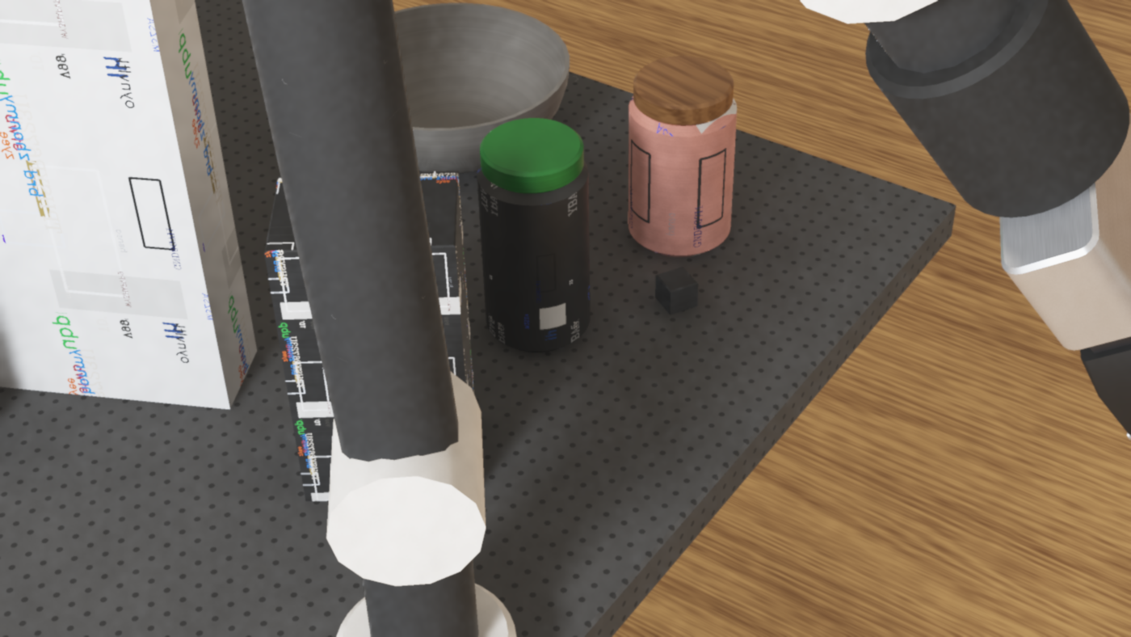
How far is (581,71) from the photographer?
305.9 cm

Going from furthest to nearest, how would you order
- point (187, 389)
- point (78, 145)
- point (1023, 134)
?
point (187, 389) > point (78, 145) > point (1023, 134)

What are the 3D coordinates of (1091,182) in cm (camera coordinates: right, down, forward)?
(19.0, -4.9, 60.9)

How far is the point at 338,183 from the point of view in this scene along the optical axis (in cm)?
61.8

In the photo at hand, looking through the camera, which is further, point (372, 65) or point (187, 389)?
point (187, 389)

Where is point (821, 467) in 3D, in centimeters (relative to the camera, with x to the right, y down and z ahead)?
(34.5, 20.0, 226.2)

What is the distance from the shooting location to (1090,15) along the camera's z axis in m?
3.180

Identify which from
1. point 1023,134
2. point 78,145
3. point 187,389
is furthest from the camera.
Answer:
point 187,389

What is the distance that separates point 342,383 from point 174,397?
0.347m

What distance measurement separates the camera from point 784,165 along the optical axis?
1191 millimetres

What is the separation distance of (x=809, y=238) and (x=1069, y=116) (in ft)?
1.759

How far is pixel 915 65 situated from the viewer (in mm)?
581

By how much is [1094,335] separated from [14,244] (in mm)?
599

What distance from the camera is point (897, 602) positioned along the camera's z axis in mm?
2078

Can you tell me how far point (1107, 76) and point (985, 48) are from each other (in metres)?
0.062

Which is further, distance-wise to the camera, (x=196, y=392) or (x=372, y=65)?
(x=196, y=392)

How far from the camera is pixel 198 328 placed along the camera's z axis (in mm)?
965

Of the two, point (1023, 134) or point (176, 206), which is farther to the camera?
point (176, 206)

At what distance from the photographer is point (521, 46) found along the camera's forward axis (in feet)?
4.069

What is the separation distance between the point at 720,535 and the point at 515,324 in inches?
47.41

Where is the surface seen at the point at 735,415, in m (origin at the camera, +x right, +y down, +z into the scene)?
(0.100, 0.057, 0.992)

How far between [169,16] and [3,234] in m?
0.178

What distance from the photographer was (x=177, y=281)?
945 mm
